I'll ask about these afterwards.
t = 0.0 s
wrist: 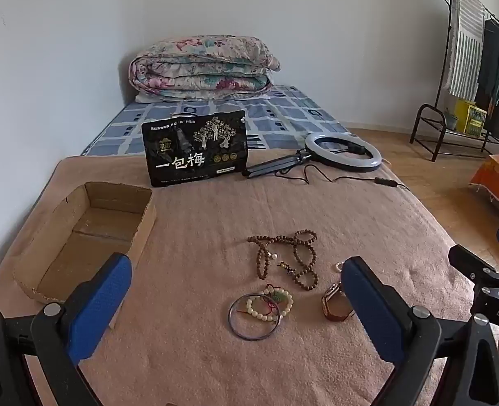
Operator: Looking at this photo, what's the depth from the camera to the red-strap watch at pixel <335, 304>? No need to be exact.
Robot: 34 cm
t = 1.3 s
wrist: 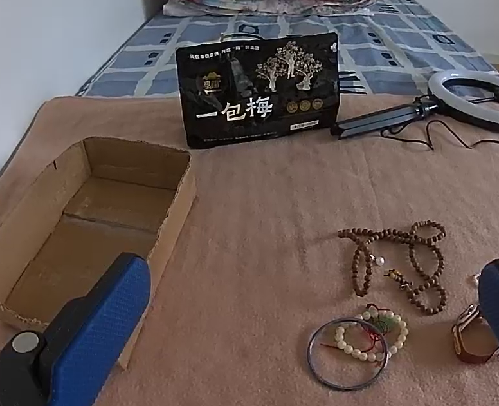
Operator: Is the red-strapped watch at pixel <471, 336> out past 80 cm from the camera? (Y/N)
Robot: N
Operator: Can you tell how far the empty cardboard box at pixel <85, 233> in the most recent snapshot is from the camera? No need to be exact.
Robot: 44 cm
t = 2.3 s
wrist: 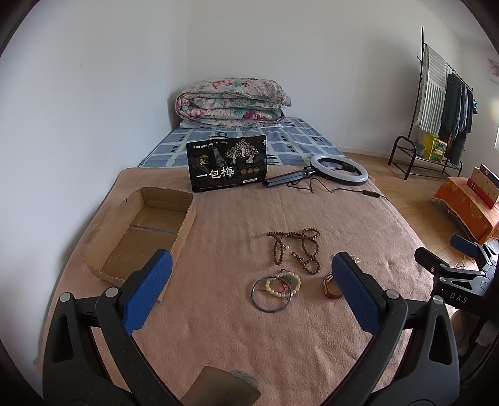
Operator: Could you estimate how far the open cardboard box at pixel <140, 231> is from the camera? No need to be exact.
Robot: 40 cm
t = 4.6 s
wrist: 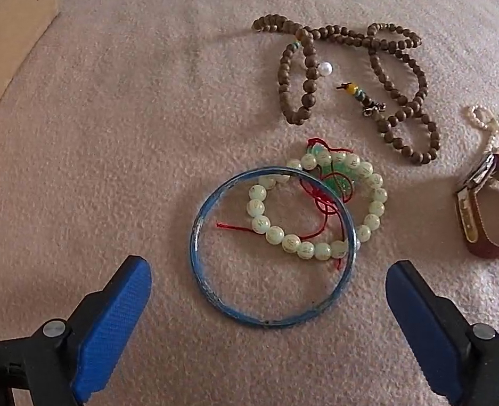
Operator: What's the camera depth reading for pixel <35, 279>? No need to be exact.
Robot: 13 cm
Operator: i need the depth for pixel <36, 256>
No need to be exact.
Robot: 13 cm
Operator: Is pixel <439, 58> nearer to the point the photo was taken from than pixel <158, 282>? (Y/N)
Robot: N
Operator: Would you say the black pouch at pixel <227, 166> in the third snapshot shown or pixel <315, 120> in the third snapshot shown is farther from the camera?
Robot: Pixel <315, 120> in the third snapshot shown
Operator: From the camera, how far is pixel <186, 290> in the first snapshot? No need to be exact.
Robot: 35 cm
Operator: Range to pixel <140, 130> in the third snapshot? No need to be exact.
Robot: 74 cm
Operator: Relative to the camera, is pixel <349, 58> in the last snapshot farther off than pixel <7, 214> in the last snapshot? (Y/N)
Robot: Y
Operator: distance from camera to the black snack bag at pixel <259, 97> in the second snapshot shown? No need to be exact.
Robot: 56 cm
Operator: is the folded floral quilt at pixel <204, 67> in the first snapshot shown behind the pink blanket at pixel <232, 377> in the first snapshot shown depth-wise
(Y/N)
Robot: Y
